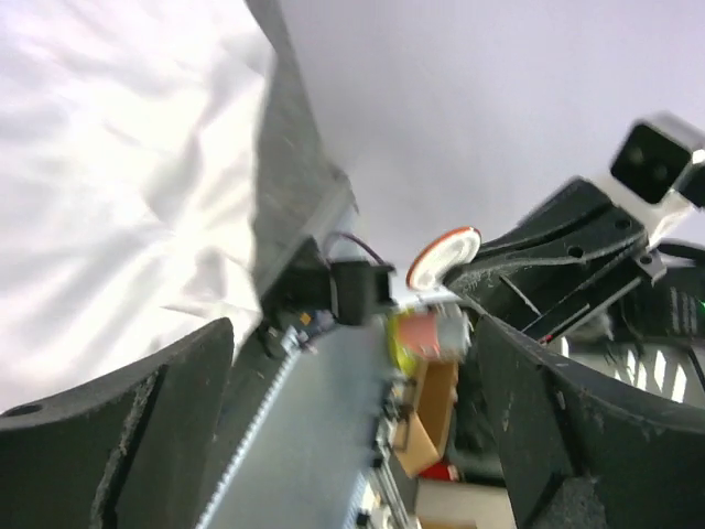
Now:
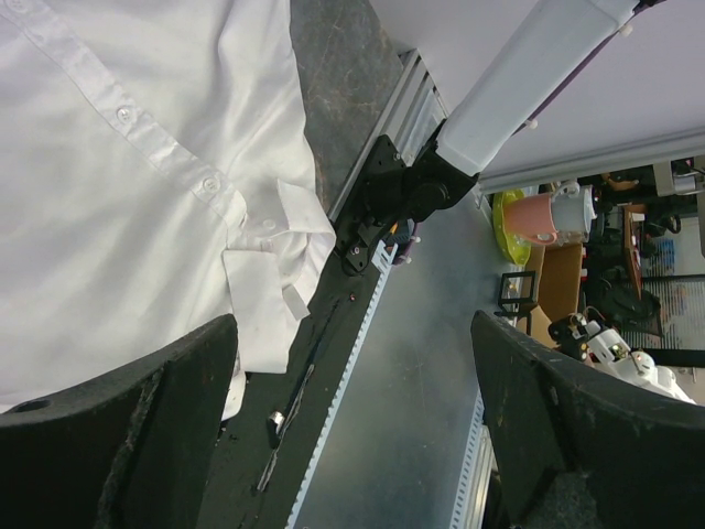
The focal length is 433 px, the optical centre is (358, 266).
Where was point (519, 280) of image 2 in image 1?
[402, 387]
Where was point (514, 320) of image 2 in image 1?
[394, 421]
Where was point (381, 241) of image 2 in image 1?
[294, 330]
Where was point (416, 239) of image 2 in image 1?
[323, 334]
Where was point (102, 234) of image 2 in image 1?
[60, 269]
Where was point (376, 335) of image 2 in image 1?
[275, 417]
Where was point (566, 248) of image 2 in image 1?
[444, 366]
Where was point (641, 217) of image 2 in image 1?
hidden
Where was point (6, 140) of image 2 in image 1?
[2, 169]
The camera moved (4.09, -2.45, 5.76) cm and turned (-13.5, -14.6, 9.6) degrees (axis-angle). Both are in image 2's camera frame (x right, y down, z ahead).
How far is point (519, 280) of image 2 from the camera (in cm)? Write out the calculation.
Match in image 1: (402, 387)
Lens distortion: small
Without the rotation = (402, 387) rotated by (13.5, 14.6, -9.6) degrees = (527, 268)
Disparity in y = 268 - 280 = -12 px
Pixels from centre = 268 - 266 = 2 px
Depth = (focal length * move down - pixels from centre * move ahead) / disparity = (433 * (-2.45) - 2 * 5.76) / (-12) = (-1060.85 - 11.52) / (-12) = -1072.37 / (-12) = 89.4 cm
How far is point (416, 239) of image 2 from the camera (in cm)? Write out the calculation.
Match in image 1: (323, 334)
Lens distortion: small
Without the rotation = (323, 334) rotated by (13.5, 14.6, -9.6) degrees = (437, 227)
Disparity in x = 437 - 416 = 21 px
Pixels from centre = 437 - 358 = 79 px
Depth = (focal length * move right - pixels from centre * move ahead) / disparity = (433 * 4.09 - 79 * 5.76) / 21 = (1770.97 - 455.04) / 21 = 1315.93 / 21 = 62.7 cm
